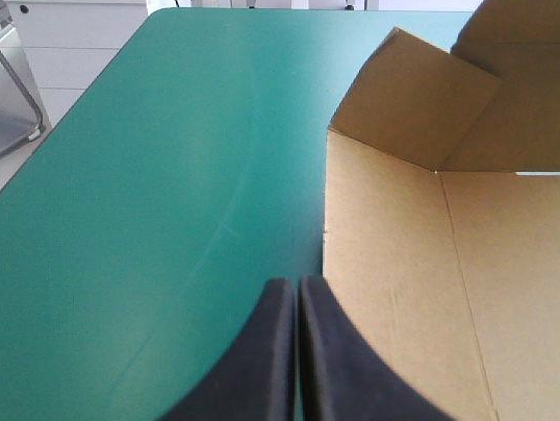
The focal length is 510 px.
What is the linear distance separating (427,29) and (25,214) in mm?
516

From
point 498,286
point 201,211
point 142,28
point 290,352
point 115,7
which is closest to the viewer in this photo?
point 290,352

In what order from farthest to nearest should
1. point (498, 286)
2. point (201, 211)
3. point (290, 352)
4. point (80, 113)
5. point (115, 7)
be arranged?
point (115, 7)
point (80, 113)
point (201, 211)
point (498, 286)
point (290, 352)

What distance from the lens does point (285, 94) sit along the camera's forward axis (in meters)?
0.536

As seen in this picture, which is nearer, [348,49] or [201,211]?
[201,211]

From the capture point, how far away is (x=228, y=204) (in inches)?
15.98

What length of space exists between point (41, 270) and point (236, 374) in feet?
1.060

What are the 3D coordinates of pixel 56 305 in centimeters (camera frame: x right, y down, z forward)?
(-14.2, 6.0, 33.8)

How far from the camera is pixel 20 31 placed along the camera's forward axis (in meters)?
1.413

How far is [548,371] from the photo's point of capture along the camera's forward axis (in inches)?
11.37

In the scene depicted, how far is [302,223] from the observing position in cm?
38.7

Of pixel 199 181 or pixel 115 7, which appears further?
pixel 115 7

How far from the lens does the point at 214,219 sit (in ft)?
1.293

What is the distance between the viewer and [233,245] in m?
0.373

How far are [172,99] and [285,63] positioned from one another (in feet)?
0.473

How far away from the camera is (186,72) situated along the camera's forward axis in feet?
1.903

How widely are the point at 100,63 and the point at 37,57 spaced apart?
181 mm

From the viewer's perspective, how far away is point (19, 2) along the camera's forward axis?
135.3cm

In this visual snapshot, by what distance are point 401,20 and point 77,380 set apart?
58.5 centimetres

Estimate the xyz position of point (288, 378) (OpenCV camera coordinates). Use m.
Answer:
(0.002, 0.028, 0.088)

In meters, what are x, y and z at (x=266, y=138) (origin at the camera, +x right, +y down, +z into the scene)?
(-0.012, -0.068, 0.476)

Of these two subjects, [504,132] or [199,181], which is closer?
[504,132]

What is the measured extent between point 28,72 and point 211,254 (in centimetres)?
209.2
